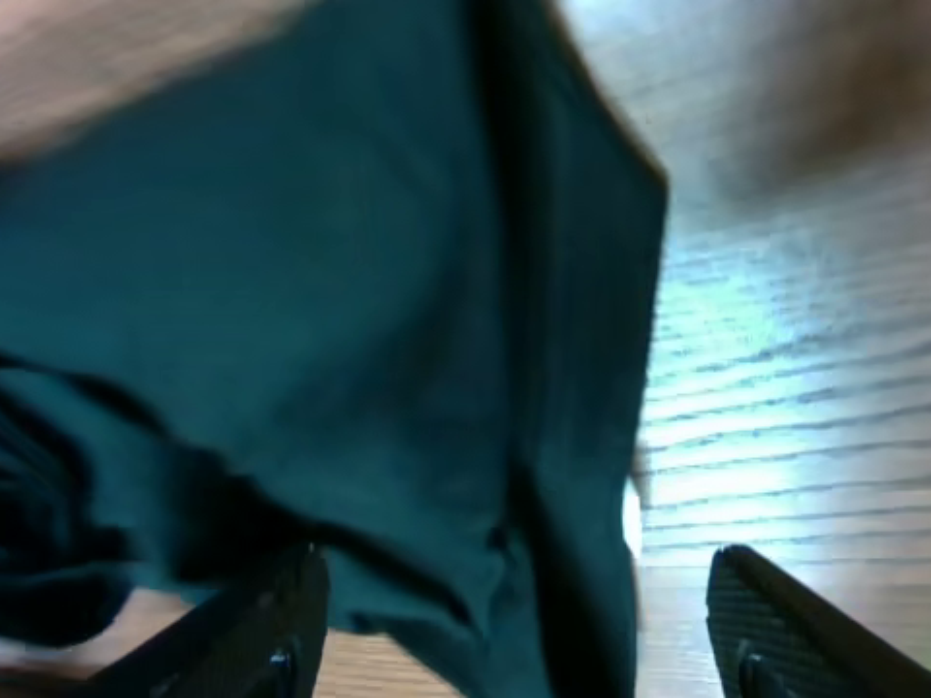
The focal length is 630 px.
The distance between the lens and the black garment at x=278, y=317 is 149 mm.
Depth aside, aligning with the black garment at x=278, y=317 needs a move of 56 mm left and 16 mm up.
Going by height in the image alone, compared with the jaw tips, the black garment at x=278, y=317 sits higher.
